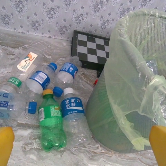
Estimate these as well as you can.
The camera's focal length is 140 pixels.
The green bottle near [51, 122] sideways from the fingers: how far? Reply in plain English.
Answer:
Relative to the jaws, the side-to-side position of the green bottle near [51, 122] is 0.071 meters to the left.
What's the camera depth reading for the green bottle near [51, 122]? Reply in plain English.
Answer:
The distance from the camera to the green bottle near [51, 122] comes out to 0.325 meters.
